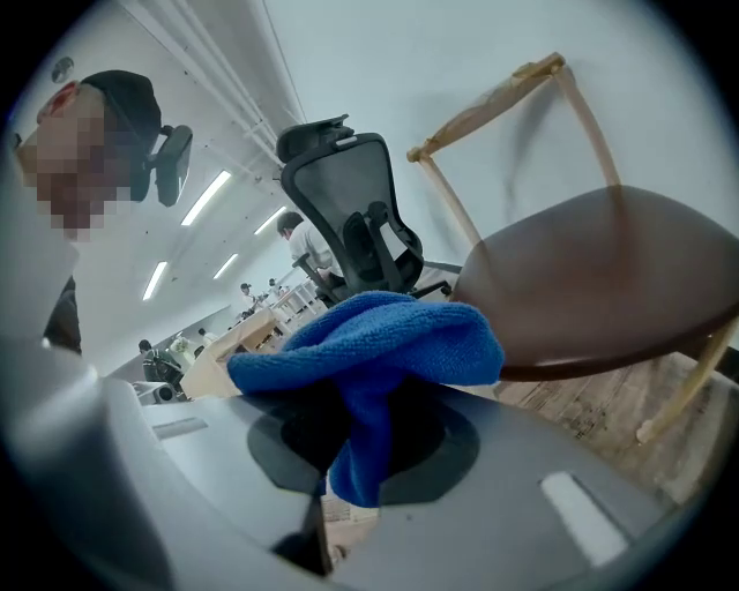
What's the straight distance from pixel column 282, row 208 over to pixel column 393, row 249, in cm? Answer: 529.5 cm
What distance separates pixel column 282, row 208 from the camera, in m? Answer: 4.626 m
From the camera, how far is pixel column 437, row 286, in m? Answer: 1.049 m
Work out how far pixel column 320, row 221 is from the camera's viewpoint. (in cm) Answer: 60.2 cm
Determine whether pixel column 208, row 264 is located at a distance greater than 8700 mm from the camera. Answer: no
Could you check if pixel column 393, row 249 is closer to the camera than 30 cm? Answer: no
